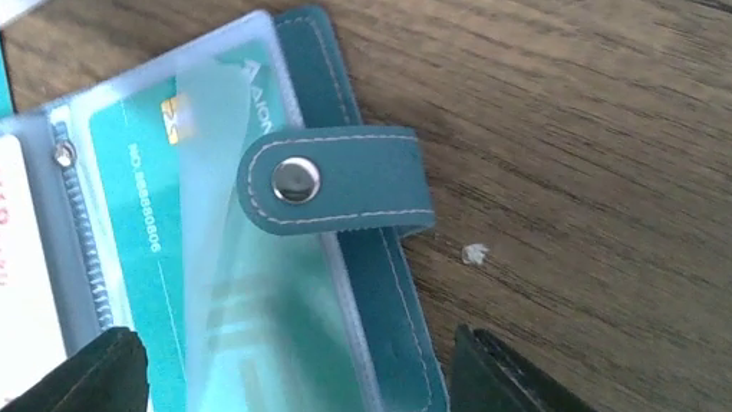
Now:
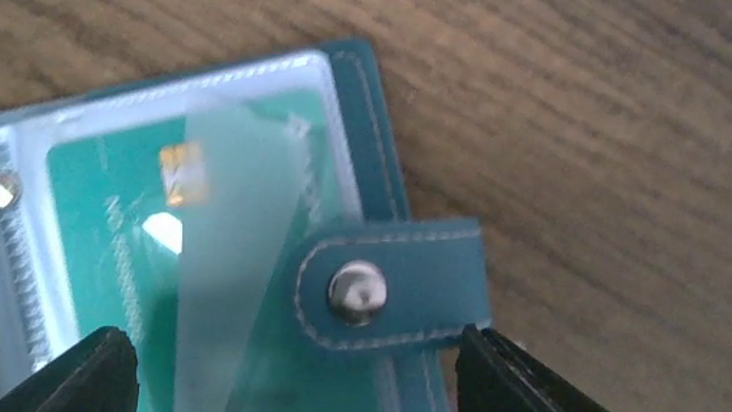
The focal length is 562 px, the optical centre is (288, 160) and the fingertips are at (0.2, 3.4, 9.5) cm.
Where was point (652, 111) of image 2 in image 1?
[581, 27]
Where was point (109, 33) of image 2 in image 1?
[132, 32]
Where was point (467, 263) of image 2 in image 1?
[398, 158]
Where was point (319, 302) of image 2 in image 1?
[266, 189]
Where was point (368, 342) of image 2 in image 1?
[308, 219]
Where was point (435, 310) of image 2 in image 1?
[367, 194]
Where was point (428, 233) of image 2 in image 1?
[357, 134]
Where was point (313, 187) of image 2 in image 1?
[266, 111]
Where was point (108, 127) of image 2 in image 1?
[126, 93]
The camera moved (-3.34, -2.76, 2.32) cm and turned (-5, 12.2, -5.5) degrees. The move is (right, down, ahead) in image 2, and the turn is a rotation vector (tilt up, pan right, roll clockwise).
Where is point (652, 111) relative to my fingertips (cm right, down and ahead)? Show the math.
Same point in image 1: (581, 27)
Lens distortion: small
Corrected for the turn = (581, 27) rotated by (5, -12.2, 5.5) degrees = (459, 9)
Disparity in x = 459 - 652 = -193 px
Pixels from centre = 459 - 288 = 171 px
Depth = (focal length * move right - pixels from centre * move ahead) / disparity = (562 * (-3.34) - 171 * 2.32) / (-193) = (-1877.08 - 396.72) / (-193) = -2273.8 / (-193) = 11.8 cm
Right of the camera = (x - centre x) * depth / focal length = (652 - 288) * 11.8 / 562 = 7.6 cm
Down from the camera = (y - centre y) * depth / focal length = (111 - 160) * 11.8 / 562 = -1.0 cm
Offset = (right, down, depth) - fingertips = (7.6, -1.0, 11.8) - (0.2, 3.4, 9.5) = (7.4, -4.4, 2.3) cm
If I closed now, would that point be between the fingertips? no
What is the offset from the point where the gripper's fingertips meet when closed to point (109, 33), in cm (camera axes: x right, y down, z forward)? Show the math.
Same point in image 1: (132, 32)
Lens distortion: small
Corrected for the turn = (132, 32) rotated by (5, -12.2, 5.5) degrees = (4, -57)
Disparity in x = 4 - 109 = -105 px
Pixels from centre = 4 - 288 = -284 px
Depth = (focal length * move right - pixels from centre * move ahead) / disparity = (562 * (-3.34) - (-284) * 2.32) / (-105) = (-1877.08 - (-658.88)) / (-105) = -1218.2 / (-105) = 11.6 cm
Right of the camera = (x - centre x) * depth / focal length = (109 - 288) * 11.6 / 562 = -3.7 cm
Down from the camera = (y - centre y) * depth / focal length = (33 - 160) * 11.6 / 562 = -2.6 cm
Offset = (right, down, depth) - fingertips = (-3.7, -2.6, 11.6) - (0.2, 3.4, 9.5) = (-3.9, -6.0, 2.1) cm
If I closed now, would that point be between the fingertips? no
